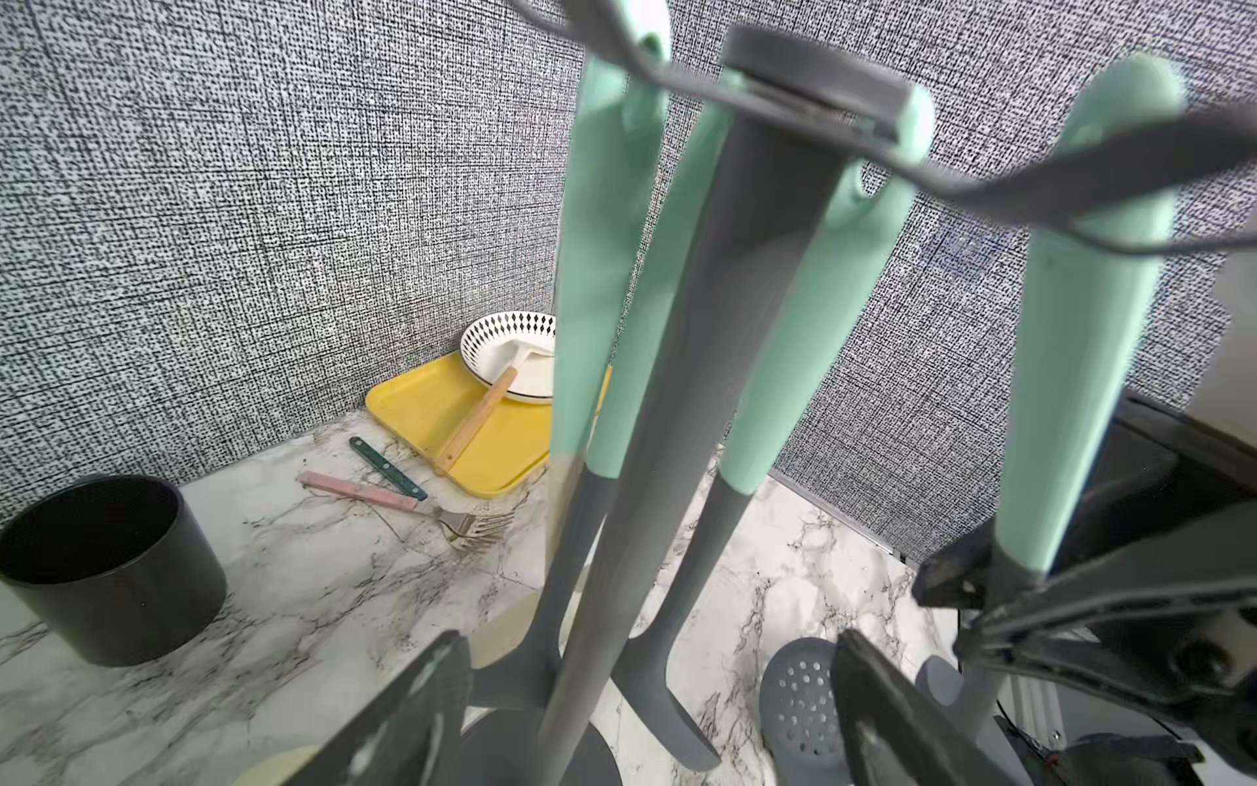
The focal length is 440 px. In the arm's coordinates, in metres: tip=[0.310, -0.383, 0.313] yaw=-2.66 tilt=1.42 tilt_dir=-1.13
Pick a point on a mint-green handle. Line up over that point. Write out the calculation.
Mint-green handle: at (1089, 290)
Where the gripper would land: below the picture
Error right in the picture ≈ 0.052 m
Error up in the picture ≈ 0.020 m
Picture right, in the arm's axes = (cos(yaw), sin(yaw)) = (cos(-2.66), sin(-2.66)) = (-0.886, -0.463)
Picture up, in the arm's axes = (-sin(yaw), cos(yaw)) = (0.463, -0.886)
Move = error right × picture right + error up × picture up = 0.052 × (-0.886, -0.463) + 0.020 × (0.463, -0.886) = (-0.037, -0.042) m
Goal = tip + move = (0.310, -0.383) + (-0.037, -0.042) = (0.273, -0.425) m
Distance to move = √((-0.037)² + (-0.042)²) = 0.056 m
Lined up to begin with (within 0.02 m)? 0.056 ≥ 0.02, so no
